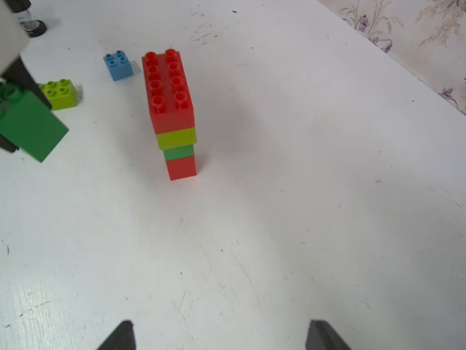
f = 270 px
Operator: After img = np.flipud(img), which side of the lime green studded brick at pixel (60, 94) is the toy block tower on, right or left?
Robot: Right.
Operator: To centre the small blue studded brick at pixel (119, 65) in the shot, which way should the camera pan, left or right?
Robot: Left.
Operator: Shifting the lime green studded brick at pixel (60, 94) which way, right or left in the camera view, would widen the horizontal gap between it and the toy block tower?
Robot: Left.
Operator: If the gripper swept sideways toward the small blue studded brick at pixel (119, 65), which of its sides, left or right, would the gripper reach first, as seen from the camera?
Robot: Right.
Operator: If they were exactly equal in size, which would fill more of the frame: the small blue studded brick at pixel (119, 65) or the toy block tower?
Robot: The toy block tower.
